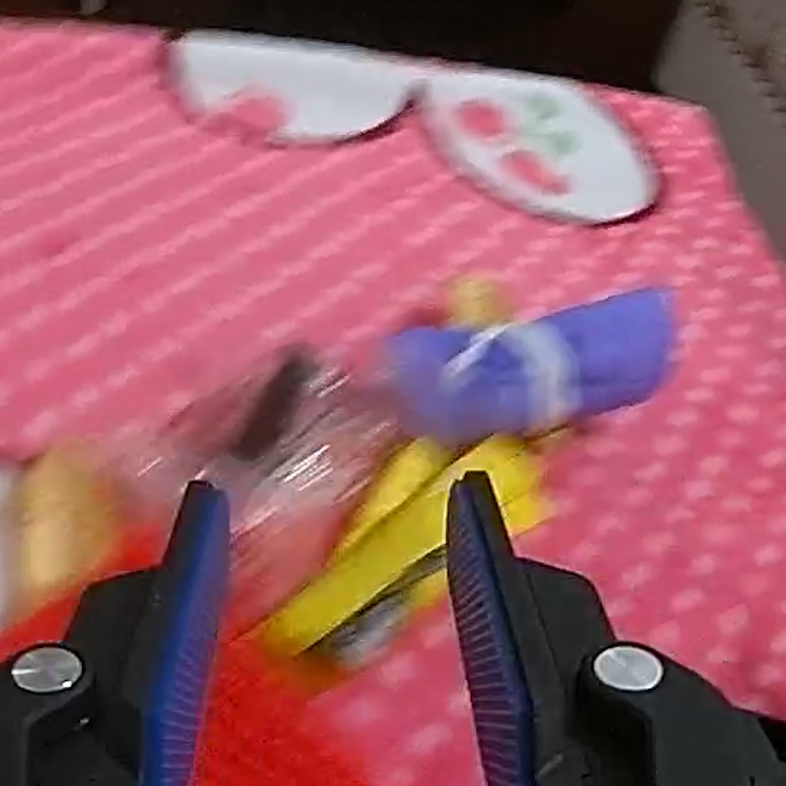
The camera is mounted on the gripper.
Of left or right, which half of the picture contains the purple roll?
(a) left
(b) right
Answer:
(b) right
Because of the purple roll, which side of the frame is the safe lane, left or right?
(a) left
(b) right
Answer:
(a) left
